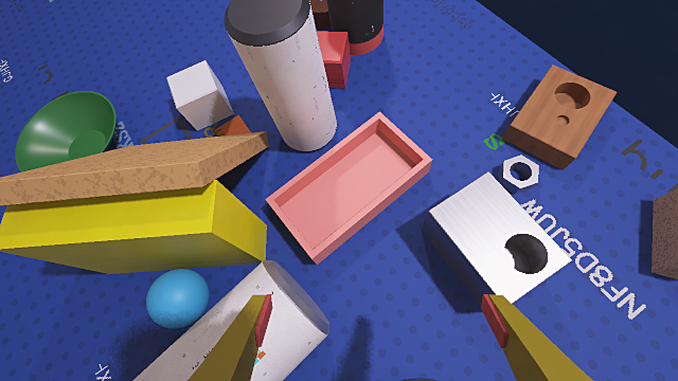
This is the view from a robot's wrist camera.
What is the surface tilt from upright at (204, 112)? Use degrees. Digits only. 0
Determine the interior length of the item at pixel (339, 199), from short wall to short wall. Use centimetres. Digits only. 11.3
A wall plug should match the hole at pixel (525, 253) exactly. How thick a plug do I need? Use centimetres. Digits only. 2.6
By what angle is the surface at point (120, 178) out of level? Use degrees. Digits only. 39
